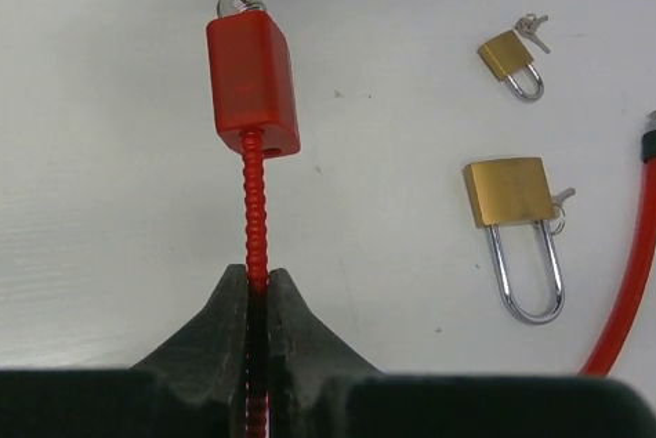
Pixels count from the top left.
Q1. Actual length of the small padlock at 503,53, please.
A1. ~5.8 cm

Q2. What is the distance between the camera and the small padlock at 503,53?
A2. ~41.9 cm

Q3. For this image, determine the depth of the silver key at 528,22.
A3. ~44.6 cm

